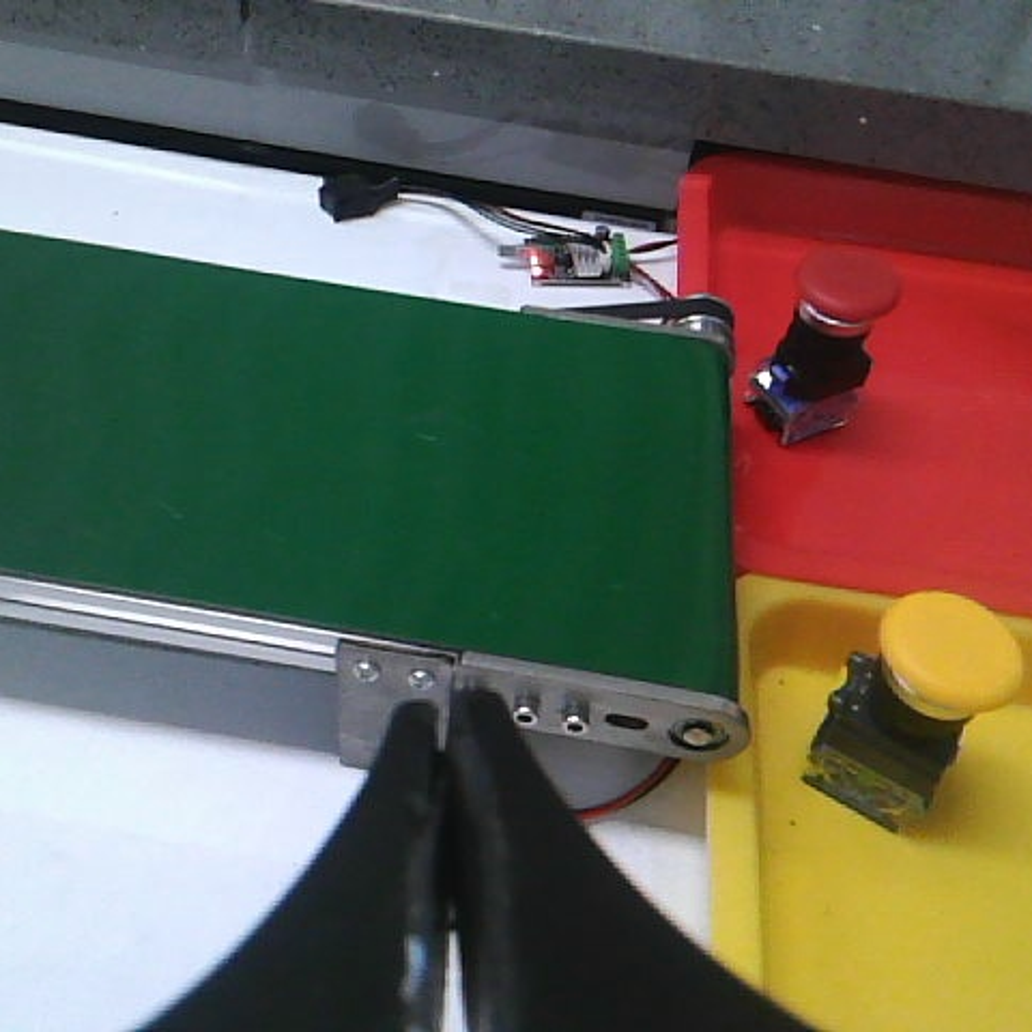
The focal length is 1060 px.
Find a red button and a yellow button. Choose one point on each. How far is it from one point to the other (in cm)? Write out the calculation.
Red button: pixel (848, 284), depth ≈ 39.0 cm
Yellow button: pixel (953, 661), depth ≈ 28.6 cm
Offset in the image plane ≈ 12.2 cm
Depth offset = 39.0 − 28.6 = 10.4 cm
Distance = √(offset in the image plane² + depth offset²) = √(12.2² + 10.4²) = 16.0 cm
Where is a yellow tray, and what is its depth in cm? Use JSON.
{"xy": [987, 919], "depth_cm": 31.7}
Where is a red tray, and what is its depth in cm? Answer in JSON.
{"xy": [977, 478], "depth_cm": 43.5}
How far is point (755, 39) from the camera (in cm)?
48.9
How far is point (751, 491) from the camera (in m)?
0.424
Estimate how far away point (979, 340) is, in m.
0.491
